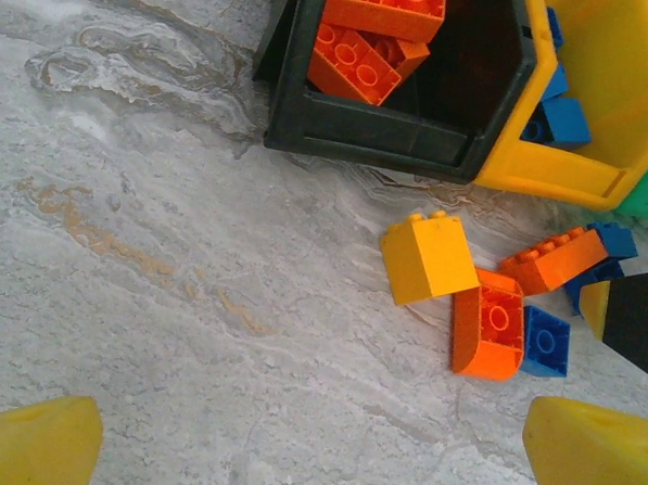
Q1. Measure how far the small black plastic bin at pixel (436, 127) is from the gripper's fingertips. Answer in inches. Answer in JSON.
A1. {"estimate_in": 6.7}

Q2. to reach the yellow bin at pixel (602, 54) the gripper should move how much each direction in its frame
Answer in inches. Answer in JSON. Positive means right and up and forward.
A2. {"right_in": 7.8, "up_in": 2.9, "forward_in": 9.9}

